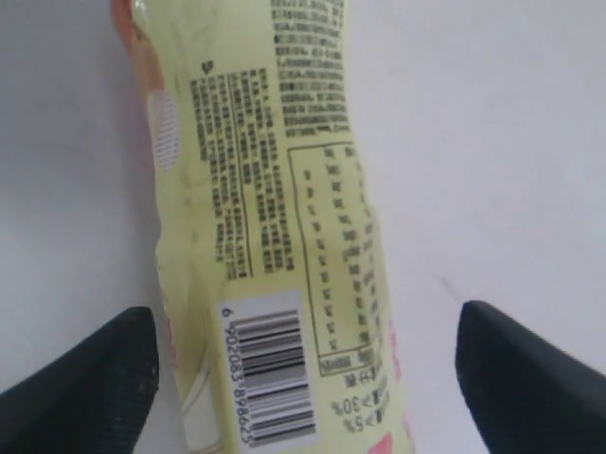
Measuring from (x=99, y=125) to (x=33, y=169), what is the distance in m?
0.026

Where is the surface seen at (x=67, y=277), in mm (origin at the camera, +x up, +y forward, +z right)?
(-23, 159, -79)

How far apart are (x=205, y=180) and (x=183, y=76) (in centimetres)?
2.5

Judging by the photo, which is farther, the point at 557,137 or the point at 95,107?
the point at 557,137

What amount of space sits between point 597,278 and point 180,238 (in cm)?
16.4

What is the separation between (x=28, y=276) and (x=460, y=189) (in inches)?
6.11

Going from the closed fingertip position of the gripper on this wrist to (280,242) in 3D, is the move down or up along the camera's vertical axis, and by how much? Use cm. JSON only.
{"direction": "up", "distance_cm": 2.6}

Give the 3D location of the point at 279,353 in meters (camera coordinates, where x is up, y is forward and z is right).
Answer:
(-0.034, 0.109, -0.005)

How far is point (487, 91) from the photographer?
0.577ft

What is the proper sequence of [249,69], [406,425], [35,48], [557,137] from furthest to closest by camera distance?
1. [557,137]
2. [35,48]
3. [406,425]
4. [249,69]

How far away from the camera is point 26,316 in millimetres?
158

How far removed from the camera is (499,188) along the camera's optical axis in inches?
7.02

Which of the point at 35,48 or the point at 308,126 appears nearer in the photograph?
the point at 308,126

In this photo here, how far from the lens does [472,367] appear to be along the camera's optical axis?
0.361 ft

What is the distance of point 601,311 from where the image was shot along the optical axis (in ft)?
0.610

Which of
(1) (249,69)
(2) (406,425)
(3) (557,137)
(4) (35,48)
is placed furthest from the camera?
(3) (557,137)

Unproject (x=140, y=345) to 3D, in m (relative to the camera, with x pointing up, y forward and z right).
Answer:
(-0.031, 0.108, -0.037)

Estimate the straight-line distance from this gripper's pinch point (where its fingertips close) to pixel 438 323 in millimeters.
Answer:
77

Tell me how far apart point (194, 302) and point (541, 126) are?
0.145 meters

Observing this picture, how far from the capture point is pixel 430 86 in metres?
0.173

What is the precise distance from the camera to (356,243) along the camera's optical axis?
0.379ft

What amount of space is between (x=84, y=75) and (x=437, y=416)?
0.177 metres

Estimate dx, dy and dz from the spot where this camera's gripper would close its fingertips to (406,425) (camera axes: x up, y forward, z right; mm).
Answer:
(-26, 9, 27)

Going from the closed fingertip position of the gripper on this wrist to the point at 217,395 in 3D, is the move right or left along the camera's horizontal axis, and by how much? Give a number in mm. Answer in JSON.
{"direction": "left", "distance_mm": 22}

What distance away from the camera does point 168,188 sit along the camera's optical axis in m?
0.115

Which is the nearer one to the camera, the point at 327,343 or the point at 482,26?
the point at 327,343

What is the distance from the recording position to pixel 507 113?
0.177 meters
